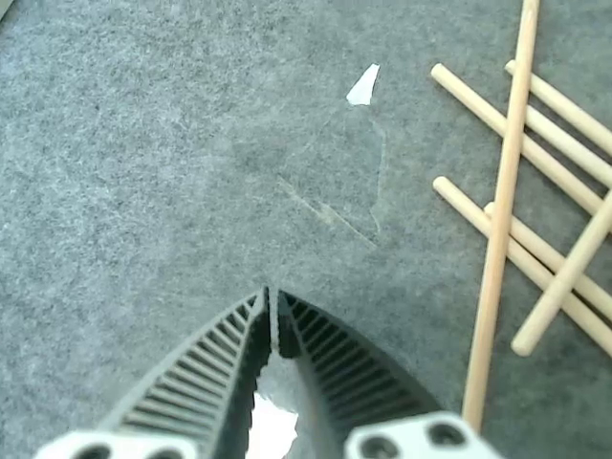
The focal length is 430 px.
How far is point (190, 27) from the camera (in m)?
0.162
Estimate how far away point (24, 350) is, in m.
0.152
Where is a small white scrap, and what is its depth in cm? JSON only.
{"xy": [364, 85], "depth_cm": 15.0}
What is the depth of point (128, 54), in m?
0.164
